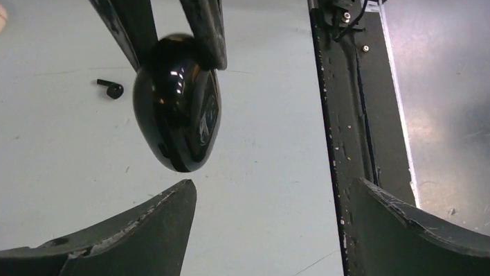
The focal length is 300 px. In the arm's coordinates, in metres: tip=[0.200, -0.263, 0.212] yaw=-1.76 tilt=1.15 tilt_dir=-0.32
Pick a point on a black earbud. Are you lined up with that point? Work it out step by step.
Black earbud: at (115, 91)
Spot straight below the gripper: (224, 210)
Error right in the picture ≈ -0.127 m
Error up in the picture ≈ 0.126 m
Picture right, in the arm's axes = (cos(yaw), sin(yaw)) = (cos(-1.76), sin(-1.76)) = (-0.188, -0.982)
Picture up, in the arm's axes = (-sin(yaw), cos(yaw)) = (0.982, -0.188)
Move = error right × picture right + error up × picture up = -0.127 × (-0.188, -0.982) + 0.126 × (0.982, -0.188) = (0.148, 0.101) m
Goal = tip + move = (0.200, -0.263) + (0.148, 0.101) = (0.348, -0.162) m
Distance to move = √(0.148² + 0.101²) = 0.179 m
Lined up (within 0.02 m)? 0.179 ≥ 0.02, so no
